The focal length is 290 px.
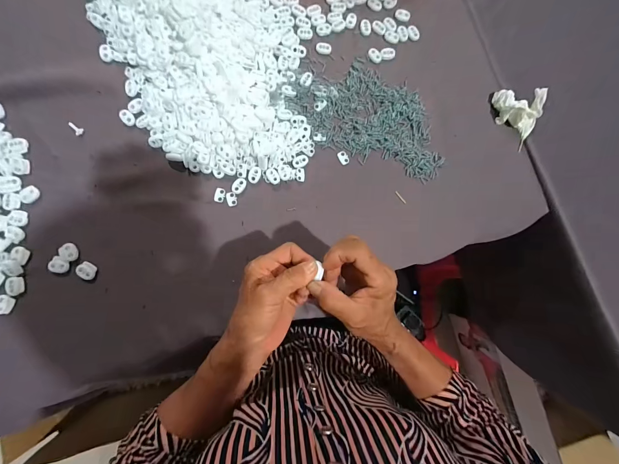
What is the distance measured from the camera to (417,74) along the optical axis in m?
0.426

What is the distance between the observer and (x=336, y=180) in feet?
1.352

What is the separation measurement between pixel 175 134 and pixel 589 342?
2.318ft

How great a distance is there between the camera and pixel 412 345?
0.310 meters

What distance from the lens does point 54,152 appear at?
36.7 centimetres

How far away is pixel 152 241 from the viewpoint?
0.376 meters

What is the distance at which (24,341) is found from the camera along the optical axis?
0.348 meters

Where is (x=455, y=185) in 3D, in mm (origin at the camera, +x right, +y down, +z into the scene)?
(216, -68, 430)

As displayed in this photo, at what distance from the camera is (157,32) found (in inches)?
14.49

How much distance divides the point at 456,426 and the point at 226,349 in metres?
0.264

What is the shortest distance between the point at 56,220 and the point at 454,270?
0.791 m

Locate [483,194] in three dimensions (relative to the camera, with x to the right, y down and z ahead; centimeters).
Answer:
(26.1, -5.6, 43.8)

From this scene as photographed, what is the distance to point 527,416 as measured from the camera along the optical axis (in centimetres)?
68.4

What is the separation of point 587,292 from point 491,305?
0.238 meters

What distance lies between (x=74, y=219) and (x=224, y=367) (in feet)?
0.893

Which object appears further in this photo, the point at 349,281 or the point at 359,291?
the point at 349,281

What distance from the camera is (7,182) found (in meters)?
0.356

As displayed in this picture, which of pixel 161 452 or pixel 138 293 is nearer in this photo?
pixel 161 452

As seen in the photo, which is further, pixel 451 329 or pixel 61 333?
pixel 451 329

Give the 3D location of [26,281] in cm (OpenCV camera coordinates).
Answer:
(-34.4, 6.1, 35.4)

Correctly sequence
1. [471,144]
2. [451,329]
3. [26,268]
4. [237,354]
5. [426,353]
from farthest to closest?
[451,329]
[471,144]
[26,268]
[426,353]
[237,354]

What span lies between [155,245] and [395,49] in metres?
0.435

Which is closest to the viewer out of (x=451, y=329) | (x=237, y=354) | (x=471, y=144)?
(x=237, y=354)
